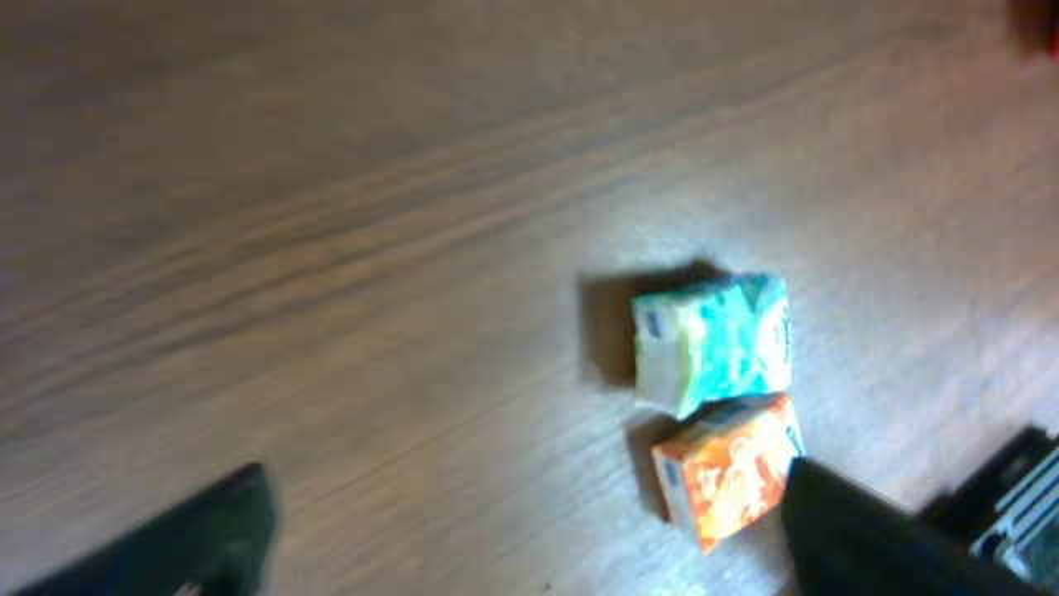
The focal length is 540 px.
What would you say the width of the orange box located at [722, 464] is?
Just about 0.076m.

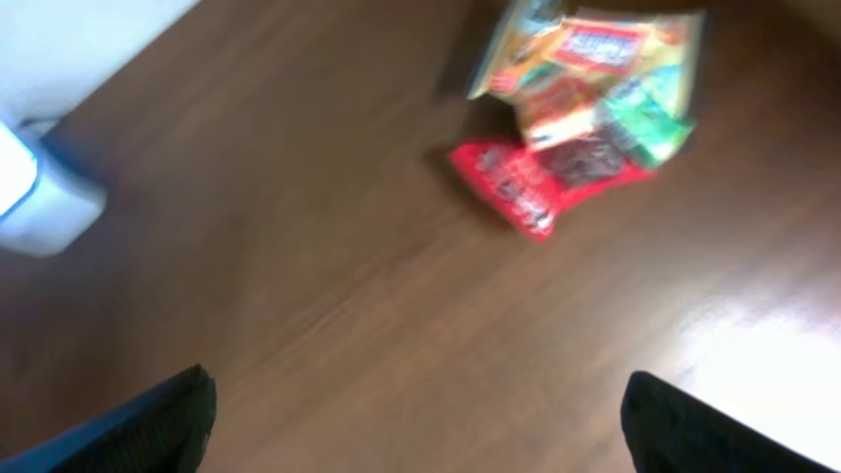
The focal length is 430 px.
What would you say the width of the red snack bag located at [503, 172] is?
Just about 0.062m.

